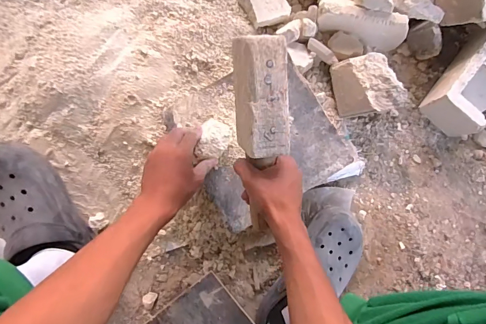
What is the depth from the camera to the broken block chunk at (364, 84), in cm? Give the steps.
Opposite edges: (336, 107), (407, 90)
Actual size across the line of sight ≈ 13.8 cm
Size in pixels = sqrt((407 - 336)^2 + (107 - 90)^2) = 73 px
Focal length ≈ 350 px
Distance = focal length * actual size / size in pixels = 350 * 13.8 / 73 = 66.2 cm
